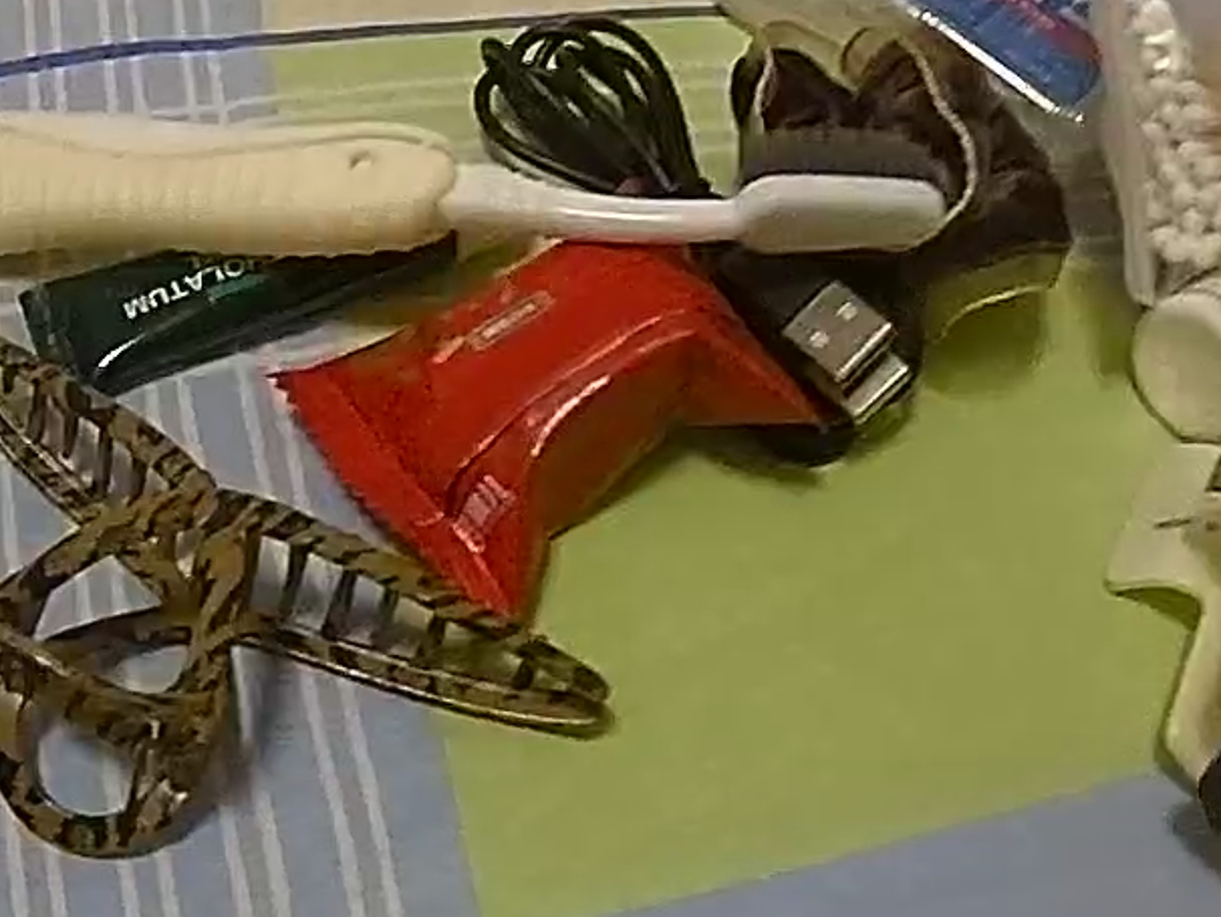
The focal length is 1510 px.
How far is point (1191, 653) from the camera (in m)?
0.211
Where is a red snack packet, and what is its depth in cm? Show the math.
Position in the image: (561, 420)
Endpoints: (368, 517), (720, 290)
Apparent size = sqrt((720 - 368)^2 + (517 - 290)^2) = 419 px
Physical size ≈ 6.0 cm
Distance from the camera = focal length * physical size / apparent size = 1510 * 6.0 / 419 = 21.6 cm
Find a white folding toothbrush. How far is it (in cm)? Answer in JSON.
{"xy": [319, 198], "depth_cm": 21.6}
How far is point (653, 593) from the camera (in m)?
0.215
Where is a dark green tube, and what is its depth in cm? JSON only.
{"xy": [218, 309], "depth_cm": 22.5}
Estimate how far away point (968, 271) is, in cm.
21.8
